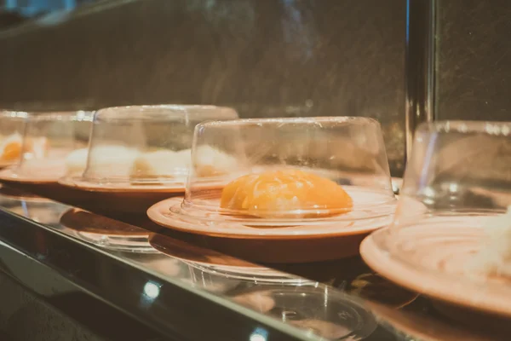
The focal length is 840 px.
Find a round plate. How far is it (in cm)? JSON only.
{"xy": [266, 231], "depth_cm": 45.3}
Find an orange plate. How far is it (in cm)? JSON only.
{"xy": [273, 242], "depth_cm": 45.8}
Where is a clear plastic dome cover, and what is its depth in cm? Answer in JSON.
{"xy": [286, 173], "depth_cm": 52.1}
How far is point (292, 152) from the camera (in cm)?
56.5
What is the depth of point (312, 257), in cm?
46.6
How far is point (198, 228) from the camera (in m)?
0.472
